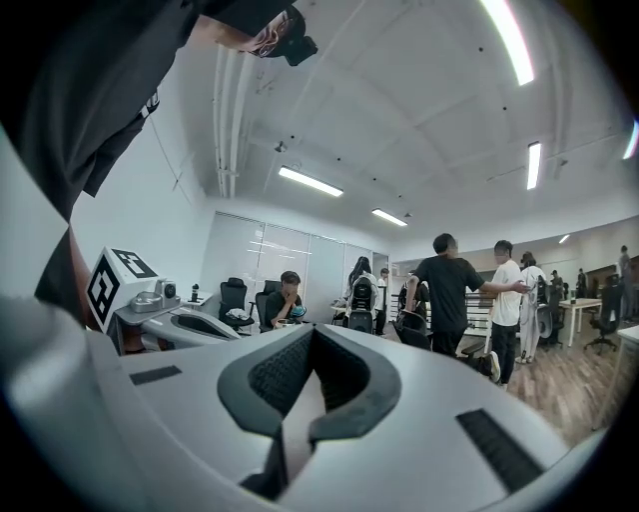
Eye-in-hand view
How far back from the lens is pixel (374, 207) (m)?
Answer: The camera is 4.52 m from pixel (374, 207).
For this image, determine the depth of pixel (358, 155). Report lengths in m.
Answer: Approximately 2.83 m.
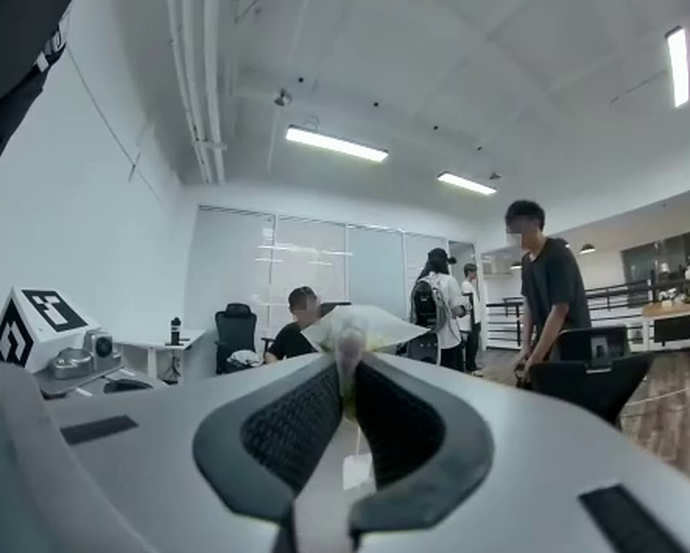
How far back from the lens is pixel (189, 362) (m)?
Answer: The camera is 2.72 m from pixel (189, 362).
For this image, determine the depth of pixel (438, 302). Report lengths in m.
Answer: Approximately 1.95 m.
